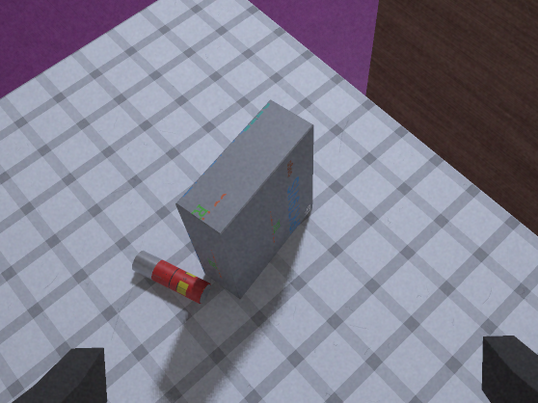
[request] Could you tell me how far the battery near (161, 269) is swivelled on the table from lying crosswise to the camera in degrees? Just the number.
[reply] 28
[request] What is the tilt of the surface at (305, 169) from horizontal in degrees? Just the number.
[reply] 90
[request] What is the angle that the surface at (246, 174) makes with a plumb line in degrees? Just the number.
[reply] 90
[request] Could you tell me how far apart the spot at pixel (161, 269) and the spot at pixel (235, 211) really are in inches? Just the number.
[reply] 5
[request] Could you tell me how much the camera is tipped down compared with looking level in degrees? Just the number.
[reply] 63
